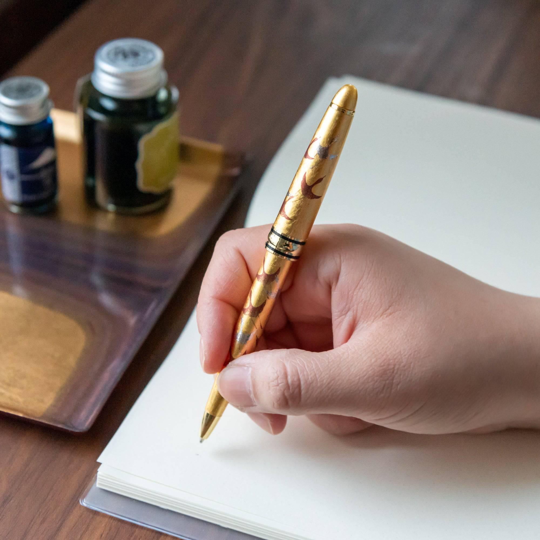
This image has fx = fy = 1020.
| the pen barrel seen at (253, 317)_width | 9 millimetres. |
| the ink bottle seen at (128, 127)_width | 41 millimetres. |
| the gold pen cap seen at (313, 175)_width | 11 millimetres. |
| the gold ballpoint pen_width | 12 millimetres. |
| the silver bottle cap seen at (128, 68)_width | 29 millimetres. |
